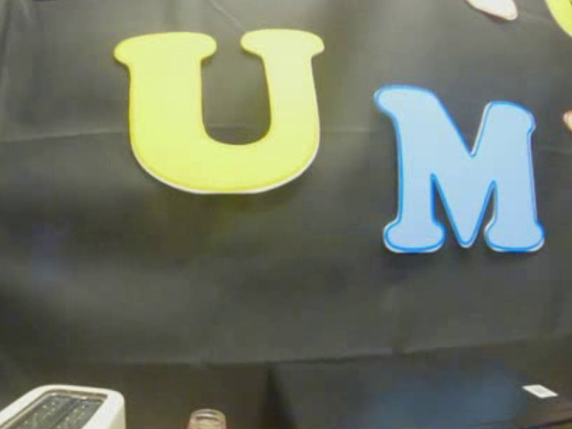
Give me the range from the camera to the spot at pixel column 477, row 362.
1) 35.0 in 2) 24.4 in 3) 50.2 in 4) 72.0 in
2
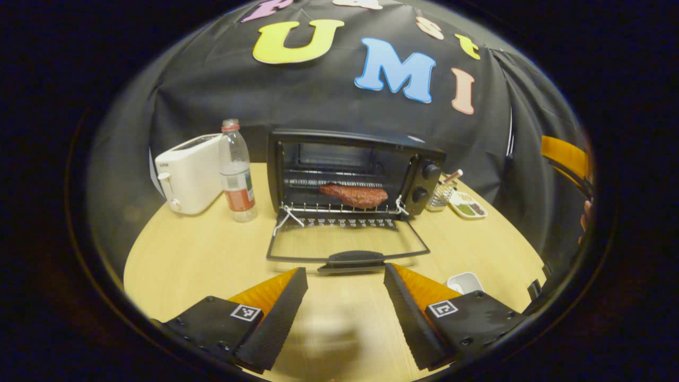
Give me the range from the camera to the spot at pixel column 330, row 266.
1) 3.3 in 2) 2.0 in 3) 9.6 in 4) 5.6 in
3
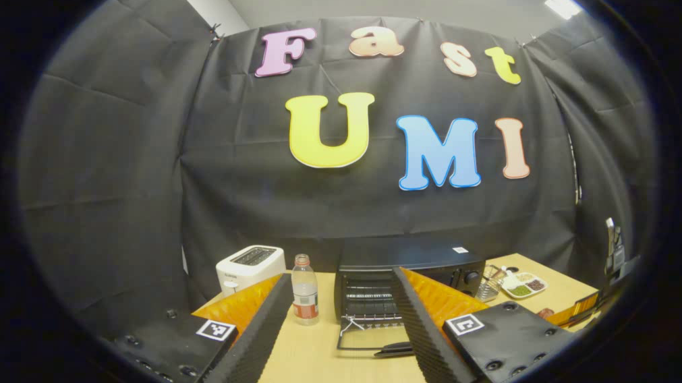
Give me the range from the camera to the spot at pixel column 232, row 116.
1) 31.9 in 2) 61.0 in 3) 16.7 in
1
